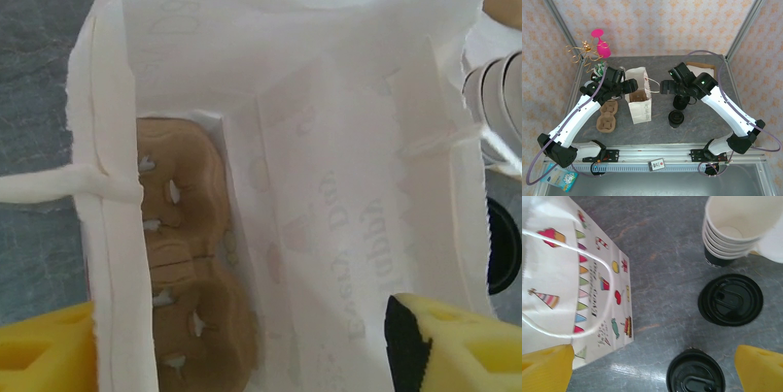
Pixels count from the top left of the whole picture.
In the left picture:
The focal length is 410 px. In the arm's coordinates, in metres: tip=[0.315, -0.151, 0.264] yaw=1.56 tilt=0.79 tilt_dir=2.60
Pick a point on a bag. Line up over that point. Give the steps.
Bag: at (337, 72)
Going straight down, the gripper lands at: (112, 272)
Gap right in the picture ≈ 0.063 m
Gap up in the picture ≈ 0.091 m
Picture right, in the arm's axes = (cos(yaw), sin(yaw)) = (cos(1.56), sin(1.56)) = (0.011, 1.000)
Picture up, in the arm's axes = (-sin(yaw), cos(yaw)) = (-1.000, 0.011)
Move = gap right × picture right + gap up × picture up = 0.063 × (0.011, 1.000) + 0.091 × (-1.000, 0.011) = (-0.090, 0.064) m
Goal = tip + move = (0.315, -0.151) + (-0.090, 0.064) = (0.225, -0.087) m
Distance to move = √((-0.090)² + 0.064²) = 0.110 m
Already lined up (within 0.02 m)? 0.110 ≥ 0.02, so no
